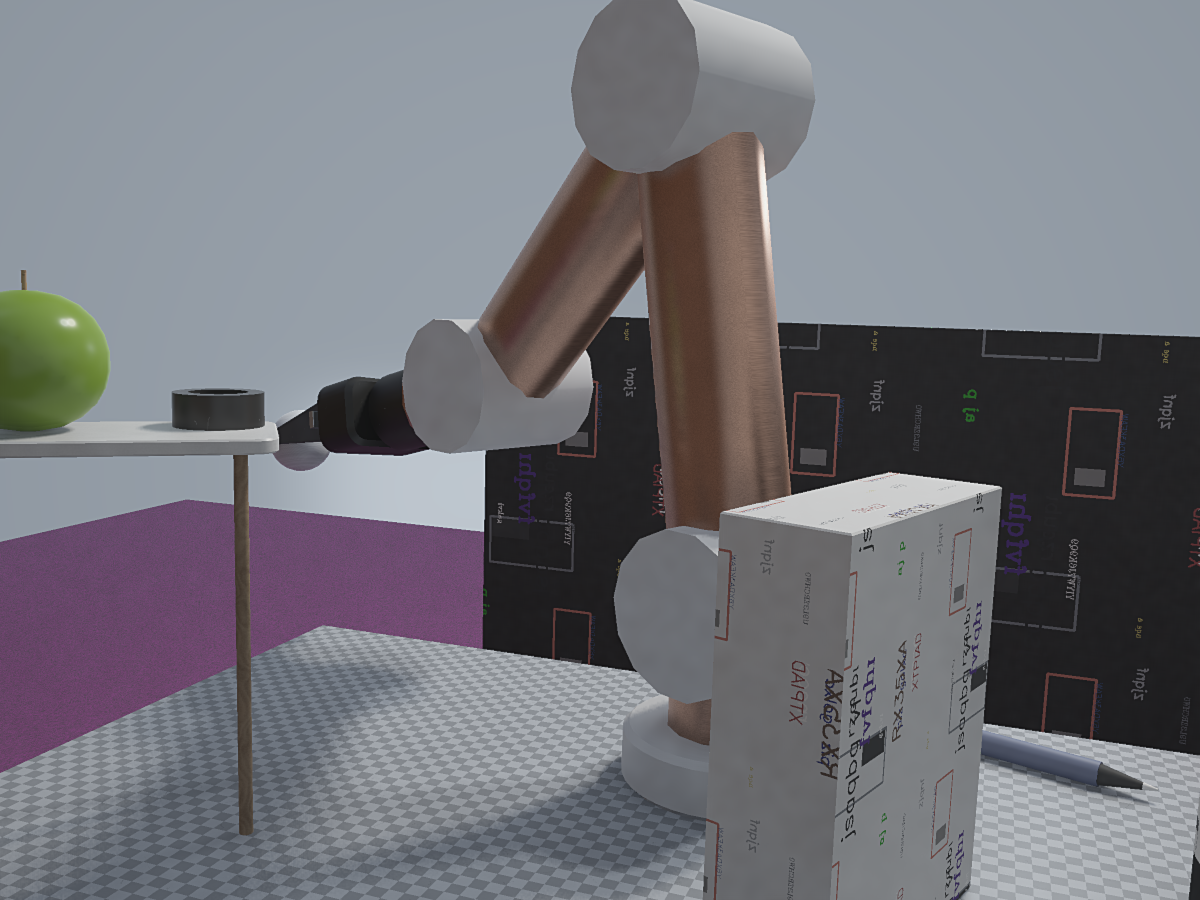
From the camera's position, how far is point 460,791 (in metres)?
0.650

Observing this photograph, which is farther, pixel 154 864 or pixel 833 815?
pixel 154 864

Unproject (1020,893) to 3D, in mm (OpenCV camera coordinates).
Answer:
(213, 225, 554)

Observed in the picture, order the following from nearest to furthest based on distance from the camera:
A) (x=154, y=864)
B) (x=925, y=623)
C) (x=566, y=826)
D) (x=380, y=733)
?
(x=925, y=623)
(x=154, y=864)
(x=566, y=826)
(x=380, y=733)

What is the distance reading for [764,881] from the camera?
17.53 inches

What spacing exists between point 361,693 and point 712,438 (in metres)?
0.353

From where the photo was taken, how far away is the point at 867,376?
1.121 meters

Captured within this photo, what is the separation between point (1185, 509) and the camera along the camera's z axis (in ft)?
3.394

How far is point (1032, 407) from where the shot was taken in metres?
1.070

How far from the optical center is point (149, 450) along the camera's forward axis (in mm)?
544

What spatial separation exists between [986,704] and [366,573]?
4004 mm

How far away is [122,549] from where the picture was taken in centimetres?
515.9

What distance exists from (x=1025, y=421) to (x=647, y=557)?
1.942 ft

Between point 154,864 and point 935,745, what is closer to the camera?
point 935,745

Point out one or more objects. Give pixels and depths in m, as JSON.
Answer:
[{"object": "marker", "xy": [1057, 762], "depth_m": 0.690}, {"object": "box", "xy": [850, 691], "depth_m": 0.421}]

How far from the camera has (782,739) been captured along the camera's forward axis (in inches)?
17.09

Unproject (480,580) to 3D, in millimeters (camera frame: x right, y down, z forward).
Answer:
(-523, 571, 4785)

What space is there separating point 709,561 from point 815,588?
188 mm
